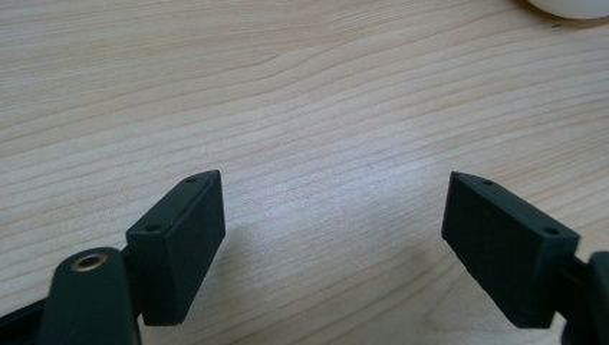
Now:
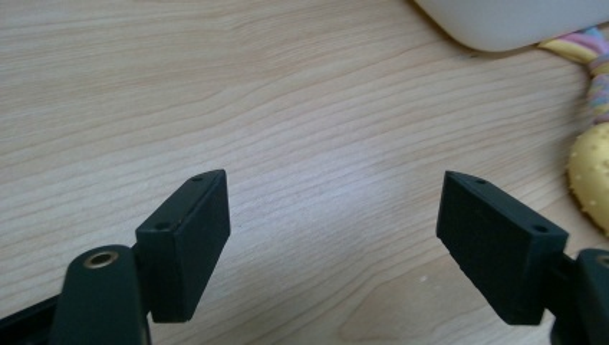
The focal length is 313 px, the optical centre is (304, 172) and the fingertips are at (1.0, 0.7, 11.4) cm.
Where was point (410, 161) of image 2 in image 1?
[493, 135]
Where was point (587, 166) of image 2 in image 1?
out of view
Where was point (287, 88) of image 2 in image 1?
[351, 54]
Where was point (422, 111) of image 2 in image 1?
[502, 82]
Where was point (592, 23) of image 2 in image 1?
out of view
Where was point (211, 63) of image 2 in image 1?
[267, 27]
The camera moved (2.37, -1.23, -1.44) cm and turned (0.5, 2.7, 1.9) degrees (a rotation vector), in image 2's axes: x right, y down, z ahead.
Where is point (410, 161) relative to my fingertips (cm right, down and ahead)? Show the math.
Match in image 1: (493, 135)
Lens distortion: small
Without the rotation = (493, 135) rotated by (-0.5, -2.7, -1.9) degrees = (472, 133)
Disparity in x = 472 - 410 = 62 px
Pixels from centre = 472 - 304 = 168 px
Depth = (focal length · move right - pixels from centre · move ahead) / disparity = (313 · 2.37 - 168 · (-1.44)) / 62 = (741.81 - (-241.92)) / 62 = 983.73 / 62 = 15.9 cm
Right of the camera = (x - centre x) · depth / focal length = (410 - 304) · 15.9 / 313 = 5.4 cm
Down from the camera = (y - centre y) · depth / focal length = (161 - 172) · 15.9 / 313 = -0.6 cm
Offset = (right, down, depth) - fingertips = (5.4, -0.6, 15.9) - (1.0, 0.7, 11.4) = (4.4, -1.3, 4.5) cm
Between the fingers? no
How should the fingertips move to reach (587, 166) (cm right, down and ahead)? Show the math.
Match in image 1: out of view, so can't triangulate
Depth by eye ≈ 13.8 cm
Right of the camera = (x - centre x) · depth / focal length = (587 - 304) · 13.8 / 313 = 12.5 cm
Down from the camera = (y - centre y) · depth / focal length = (166 - 172) · 13.8 / 313 = -0.3 cm
Offset = (right, down, depth) - fingertips = (12.5, -0.3, 13.8) - (1.0, 0.7, 11.4) = (11.5, -1.0, 2.4) cm
Between the fingers? no
